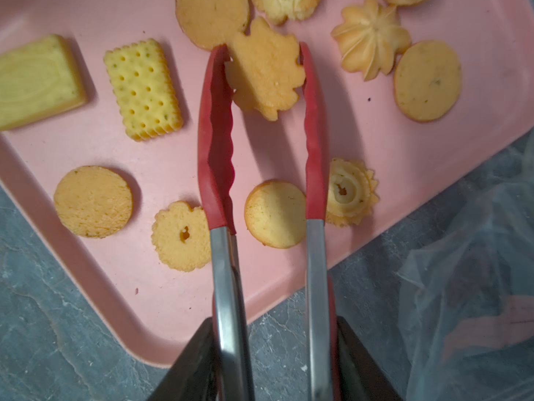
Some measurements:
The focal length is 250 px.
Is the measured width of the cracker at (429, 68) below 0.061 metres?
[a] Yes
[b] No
[a]
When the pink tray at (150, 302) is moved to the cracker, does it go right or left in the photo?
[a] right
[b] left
[a]
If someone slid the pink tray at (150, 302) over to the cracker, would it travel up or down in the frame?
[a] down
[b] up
[b]
